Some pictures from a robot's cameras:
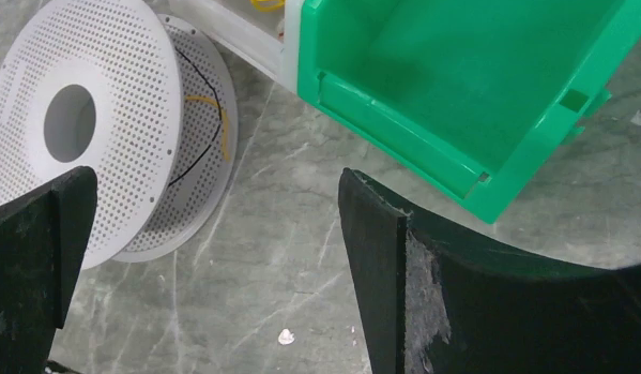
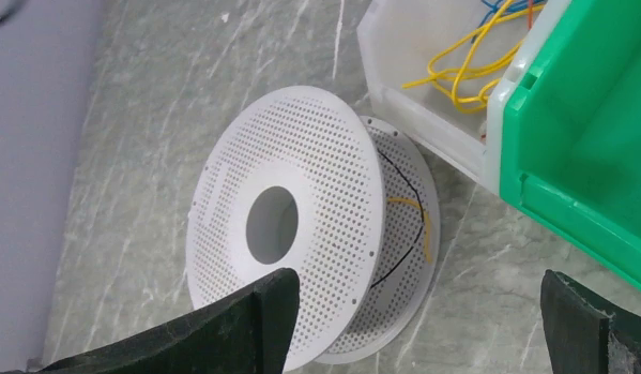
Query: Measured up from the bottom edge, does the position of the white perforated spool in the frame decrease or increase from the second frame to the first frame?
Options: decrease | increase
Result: increase
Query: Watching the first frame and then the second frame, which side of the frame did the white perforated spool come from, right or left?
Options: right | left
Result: left
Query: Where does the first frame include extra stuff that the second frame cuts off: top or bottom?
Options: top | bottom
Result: bottom
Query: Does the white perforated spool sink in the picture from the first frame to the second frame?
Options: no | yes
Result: yes
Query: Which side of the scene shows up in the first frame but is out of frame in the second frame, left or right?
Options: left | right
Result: right
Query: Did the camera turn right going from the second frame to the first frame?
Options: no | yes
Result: yes
